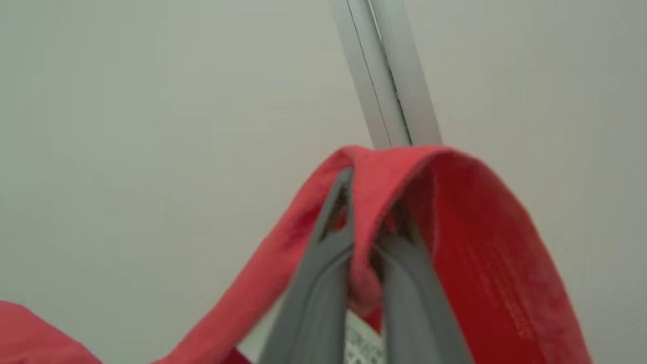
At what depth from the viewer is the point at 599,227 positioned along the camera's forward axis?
1.143 ft

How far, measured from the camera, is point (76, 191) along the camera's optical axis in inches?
23.56

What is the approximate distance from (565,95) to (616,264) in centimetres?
16.5

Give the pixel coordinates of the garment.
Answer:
(506,313)

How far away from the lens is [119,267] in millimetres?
603

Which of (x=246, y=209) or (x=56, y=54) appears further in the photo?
(x=56, y=54)

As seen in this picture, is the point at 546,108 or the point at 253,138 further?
the point at 253,138

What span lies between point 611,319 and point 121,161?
1.930 ft

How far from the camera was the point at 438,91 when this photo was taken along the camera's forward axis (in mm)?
376

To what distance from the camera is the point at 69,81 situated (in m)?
0.55

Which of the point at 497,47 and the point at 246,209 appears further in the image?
the point at 246,209

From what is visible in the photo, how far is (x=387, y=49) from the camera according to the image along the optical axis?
0.39 m

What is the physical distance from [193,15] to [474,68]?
31.0 cm

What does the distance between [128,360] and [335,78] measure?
0.53 m

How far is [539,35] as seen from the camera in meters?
0.33

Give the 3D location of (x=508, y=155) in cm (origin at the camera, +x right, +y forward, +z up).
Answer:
(17.3, 36.5, 2.5)

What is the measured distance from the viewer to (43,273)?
0.67 m

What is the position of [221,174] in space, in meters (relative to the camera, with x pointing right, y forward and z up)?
(-0.120, 0.497, 0.011)
